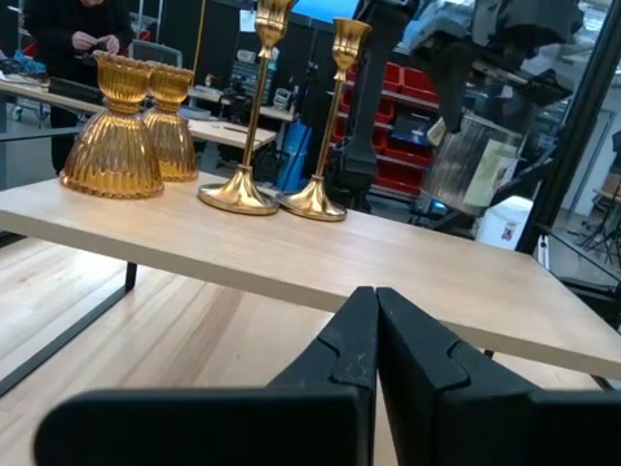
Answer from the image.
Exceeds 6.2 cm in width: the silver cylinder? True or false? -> True
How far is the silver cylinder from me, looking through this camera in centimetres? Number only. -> 43.7
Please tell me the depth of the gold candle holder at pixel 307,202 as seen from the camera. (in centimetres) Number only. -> 36.7
